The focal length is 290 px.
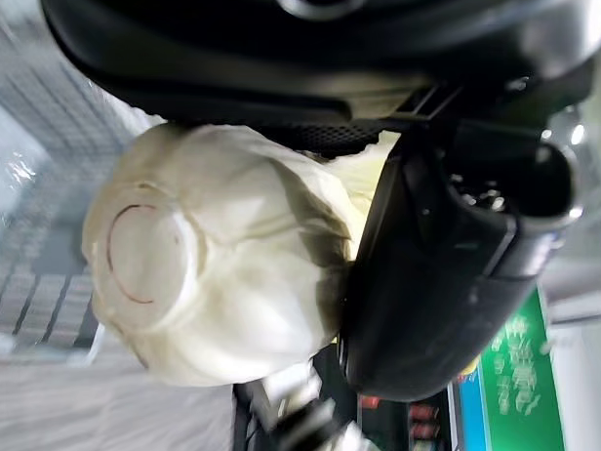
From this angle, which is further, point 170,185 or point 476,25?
point 170,185

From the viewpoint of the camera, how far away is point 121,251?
0.077 metres

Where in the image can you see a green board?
[515,355]

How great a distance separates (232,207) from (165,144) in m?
0.025

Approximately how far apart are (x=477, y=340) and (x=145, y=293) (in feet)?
0.249

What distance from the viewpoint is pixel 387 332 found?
0.216 feet

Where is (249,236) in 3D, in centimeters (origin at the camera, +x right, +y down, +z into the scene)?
(-1.2, 0.3, 7.1)

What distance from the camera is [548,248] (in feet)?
0.155

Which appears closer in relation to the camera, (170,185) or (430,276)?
(430,276)

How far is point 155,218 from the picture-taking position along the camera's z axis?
2.82 inches

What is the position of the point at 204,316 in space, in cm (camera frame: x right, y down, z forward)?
(-2.2, 2.2, 6.9)

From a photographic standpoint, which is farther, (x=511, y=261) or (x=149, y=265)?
(x=149, y=265)

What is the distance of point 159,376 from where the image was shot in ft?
0.252

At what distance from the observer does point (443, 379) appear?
70 mm

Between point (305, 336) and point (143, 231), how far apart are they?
4.7 centimetres

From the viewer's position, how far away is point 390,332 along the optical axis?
6.5 cm

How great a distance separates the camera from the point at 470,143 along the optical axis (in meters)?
0.050

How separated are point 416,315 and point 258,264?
0.121ft
